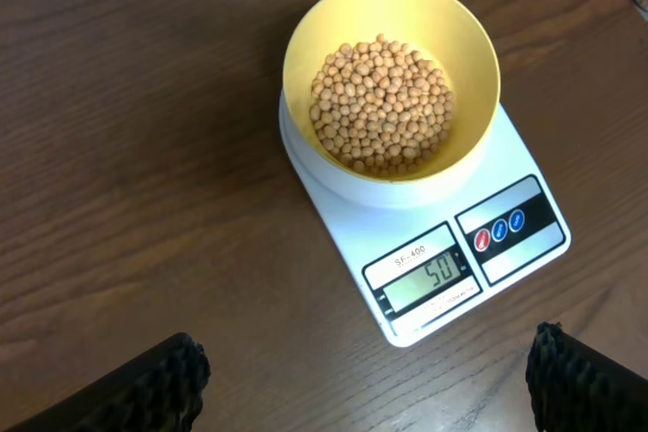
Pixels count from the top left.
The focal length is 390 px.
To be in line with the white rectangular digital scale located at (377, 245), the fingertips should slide six millimetres right.
